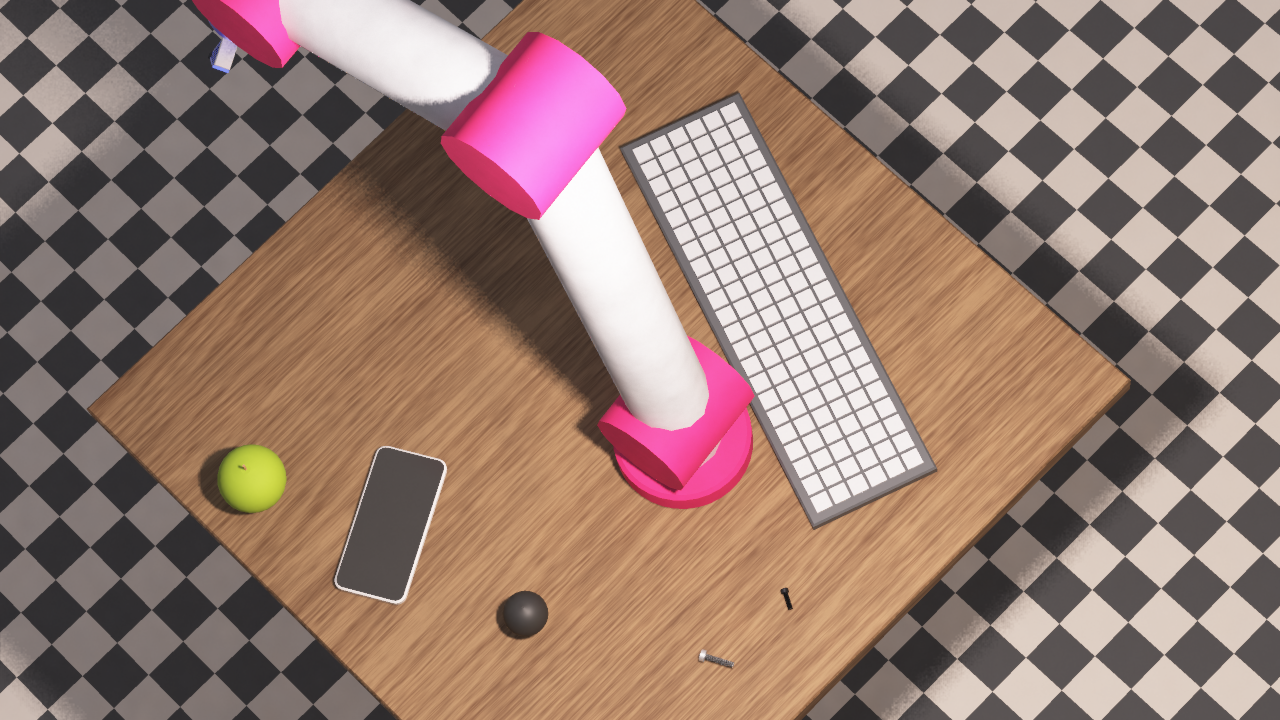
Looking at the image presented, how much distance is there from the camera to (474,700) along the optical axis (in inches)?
129.64

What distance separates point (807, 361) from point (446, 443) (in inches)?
13.99

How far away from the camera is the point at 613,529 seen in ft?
10.946

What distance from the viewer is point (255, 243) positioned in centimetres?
428.9

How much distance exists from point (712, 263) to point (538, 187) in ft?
2.267

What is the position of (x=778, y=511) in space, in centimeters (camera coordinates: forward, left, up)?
(332.8, -13.1, -14.3)

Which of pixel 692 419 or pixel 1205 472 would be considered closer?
pixel 692 419

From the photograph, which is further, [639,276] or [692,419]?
[692,419]

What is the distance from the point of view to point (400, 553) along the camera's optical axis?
10.954 ft

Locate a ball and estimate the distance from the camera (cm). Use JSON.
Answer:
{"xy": [525, 613], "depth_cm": 327.3}

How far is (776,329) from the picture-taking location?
3.371 meters

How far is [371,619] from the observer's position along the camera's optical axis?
3.328 metres

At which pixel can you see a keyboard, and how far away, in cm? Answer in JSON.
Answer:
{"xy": [778, 311], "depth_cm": 338.0}

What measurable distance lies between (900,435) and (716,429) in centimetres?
19.7

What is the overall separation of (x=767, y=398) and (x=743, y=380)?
0.374ft

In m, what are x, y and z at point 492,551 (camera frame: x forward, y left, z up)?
(3.340, 0.140, -0.182)

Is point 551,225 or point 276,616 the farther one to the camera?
point 276,616

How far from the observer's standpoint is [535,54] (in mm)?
2740

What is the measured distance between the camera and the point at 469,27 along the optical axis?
4.360 meters
